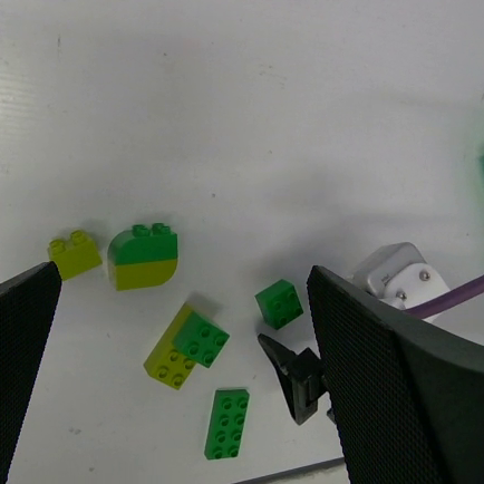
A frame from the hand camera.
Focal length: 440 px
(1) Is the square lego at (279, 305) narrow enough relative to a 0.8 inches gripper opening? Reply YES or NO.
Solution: NO
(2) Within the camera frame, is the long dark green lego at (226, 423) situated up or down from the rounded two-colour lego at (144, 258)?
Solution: down
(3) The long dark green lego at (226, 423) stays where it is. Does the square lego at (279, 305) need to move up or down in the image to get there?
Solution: down
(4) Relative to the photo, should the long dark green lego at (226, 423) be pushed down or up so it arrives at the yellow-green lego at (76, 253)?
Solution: up
